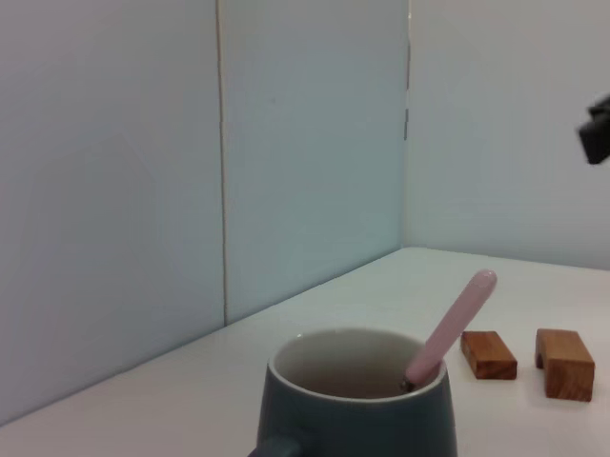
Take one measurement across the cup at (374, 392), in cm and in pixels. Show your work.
Real size: about 7.8 cm
Edges: (263, 392), (450, 392)
Apparent size = 450 - 263 = 187 px
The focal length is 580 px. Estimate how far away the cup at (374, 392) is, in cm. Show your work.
Distance from the camera = focal length * real size / apparent size = 580 * 7.8 / 187 = 24.2 cm
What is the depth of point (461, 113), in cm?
79.4
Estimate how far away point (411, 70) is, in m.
0.816
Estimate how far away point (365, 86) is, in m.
0.716
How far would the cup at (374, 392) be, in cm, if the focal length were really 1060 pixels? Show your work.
Distance from the camera = focal length * real size / apparent size = 1060 * 7.8 / 187 = 44.2 cm
